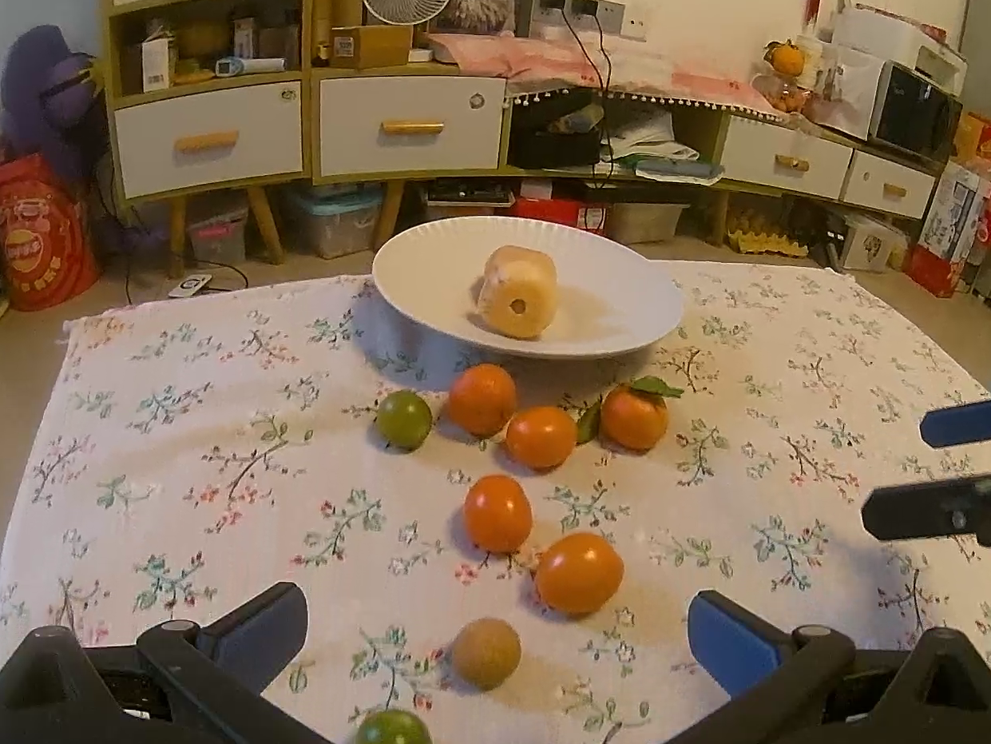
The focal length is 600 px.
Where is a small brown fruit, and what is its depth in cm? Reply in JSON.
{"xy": [487, 654], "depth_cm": 20.7}
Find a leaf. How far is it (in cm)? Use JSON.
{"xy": [655, 387], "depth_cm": 31.8}
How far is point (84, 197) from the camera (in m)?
0.967
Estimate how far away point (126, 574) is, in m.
0.226
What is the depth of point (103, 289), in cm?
104.2
